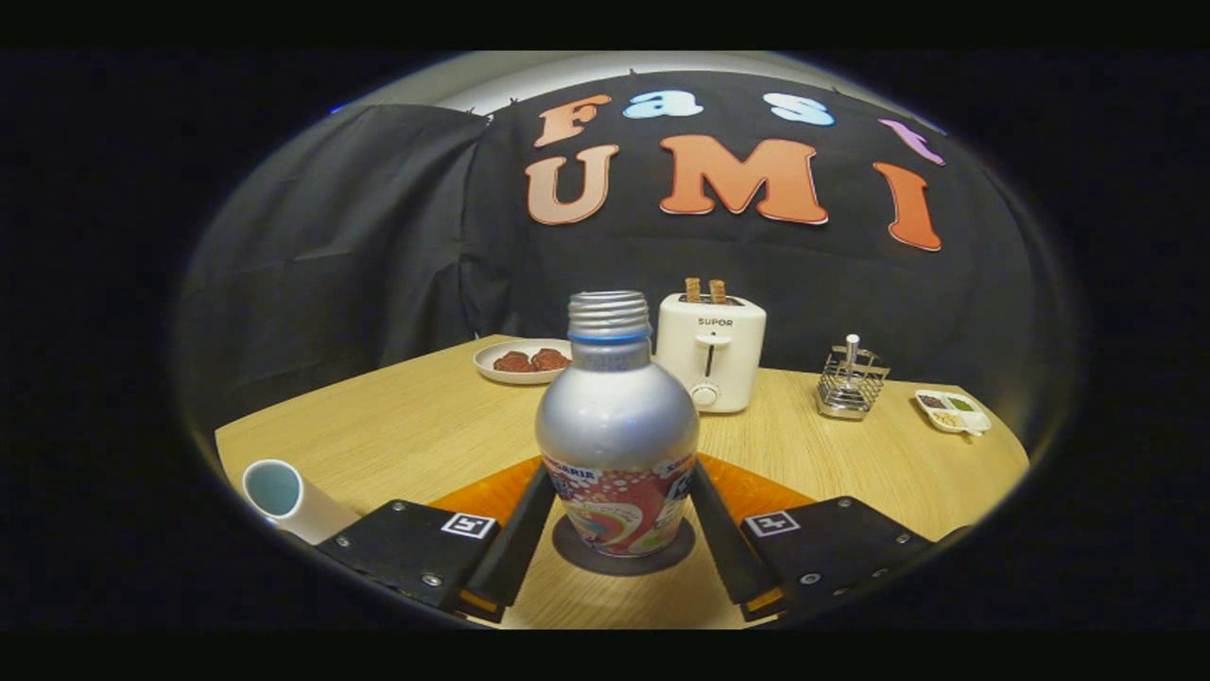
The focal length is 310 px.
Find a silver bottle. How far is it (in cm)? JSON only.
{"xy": [615, 410], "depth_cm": 10.0}
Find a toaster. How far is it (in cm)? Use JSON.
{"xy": [712, 334], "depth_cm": 33.8}
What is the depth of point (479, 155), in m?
0.735
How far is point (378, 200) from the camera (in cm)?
54.3
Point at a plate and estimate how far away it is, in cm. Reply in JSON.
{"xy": [527, 346], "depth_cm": 59.1}
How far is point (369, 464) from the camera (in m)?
0.205
